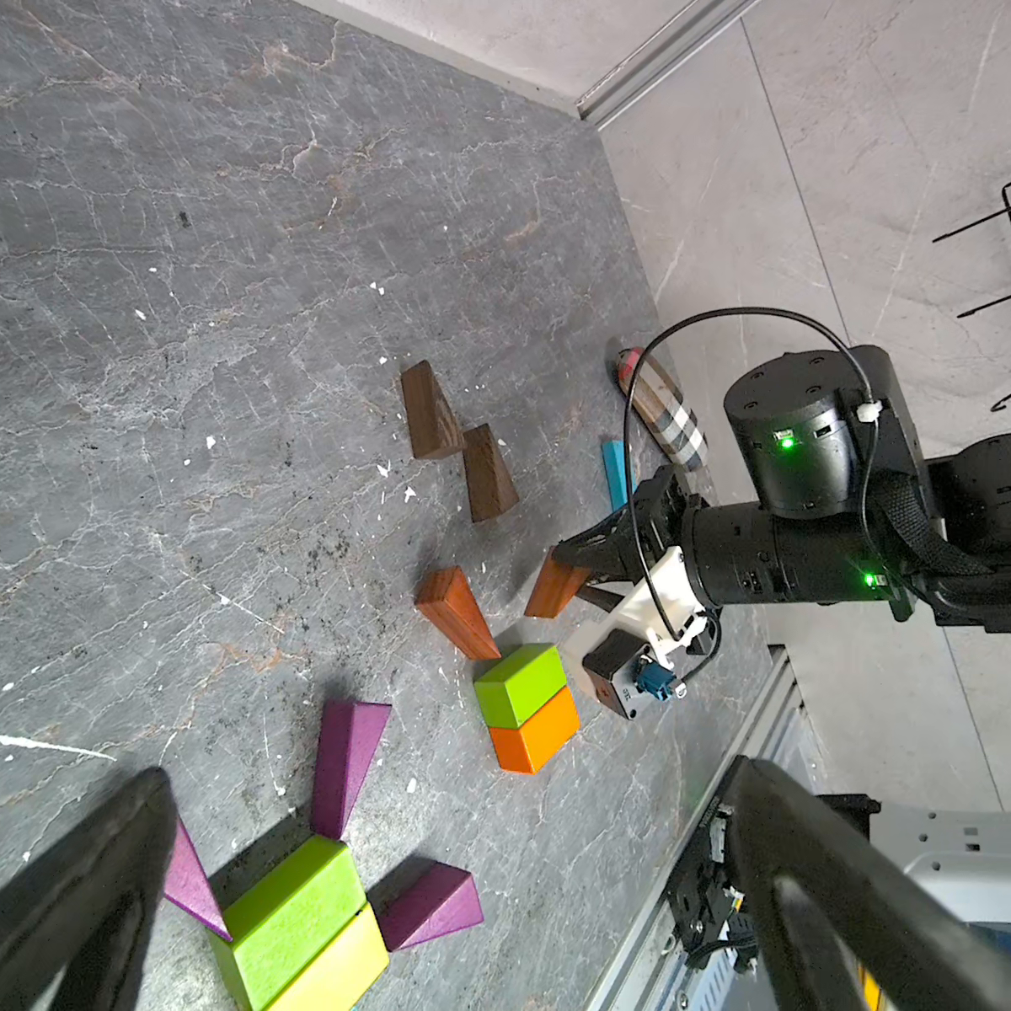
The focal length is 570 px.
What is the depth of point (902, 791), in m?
0.715
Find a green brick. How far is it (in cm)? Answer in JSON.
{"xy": [302, 903], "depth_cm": 25.0}
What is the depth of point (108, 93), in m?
0.304
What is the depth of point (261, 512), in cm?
30.9
